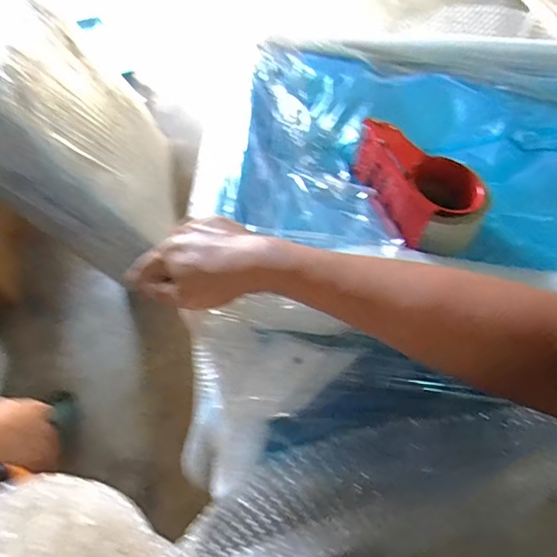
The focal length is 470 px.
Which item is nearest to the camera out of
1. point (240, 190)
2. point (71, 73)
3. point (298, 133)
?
point (240, 190)

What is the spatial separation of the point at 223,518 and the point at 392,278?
0.241 m

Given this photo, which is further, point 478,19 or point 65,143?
point 65,143

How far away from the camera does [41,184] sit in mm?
1385

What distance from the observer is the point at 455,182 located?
490mm

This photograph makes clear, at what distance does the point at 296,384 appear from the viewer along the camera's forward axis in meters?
0.591

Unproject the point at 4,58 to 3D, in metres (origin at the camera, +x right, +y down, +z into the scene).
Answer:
(-0.737, -0.592, 1.258)

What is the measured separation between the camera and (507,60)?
0.723 m

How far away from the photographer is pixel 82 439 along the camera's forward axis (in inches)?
57.74

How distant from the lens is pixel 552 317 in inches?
12.28

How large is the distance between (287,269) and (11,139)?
1.173 metres

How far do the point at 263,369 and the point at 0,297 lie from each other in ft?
4.824

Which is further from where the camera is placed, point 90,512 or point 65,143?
point 65,143

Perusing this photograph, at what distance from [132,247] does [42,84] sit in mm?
558

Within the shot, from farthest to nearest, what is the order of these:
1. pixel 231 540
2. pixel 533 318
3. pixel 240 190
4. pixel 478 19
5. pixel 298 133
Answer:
pixel 478 19 > pixel 298 133 > pixel 240 190 > pixel 231 540 > pixel 533 318

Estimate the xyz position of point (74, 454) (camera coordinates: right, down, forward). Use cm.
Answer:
(-62.6, 54.0, 143.8)

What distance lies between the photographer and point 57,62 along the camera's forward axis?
1.447 metres

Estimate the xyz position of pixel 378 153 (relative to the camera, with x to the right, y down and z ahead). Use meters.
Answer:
(0.107, -0.134, 0.500)

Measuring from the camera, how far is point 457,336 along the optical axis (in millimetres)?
339

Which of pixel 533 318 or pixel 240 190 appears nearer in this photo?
pixel 533 318

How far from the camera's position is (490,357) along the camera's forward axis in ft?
1.082

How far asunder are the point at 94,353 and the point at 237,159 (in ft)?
4.685

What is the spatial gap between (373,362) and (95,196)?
3.989 ft
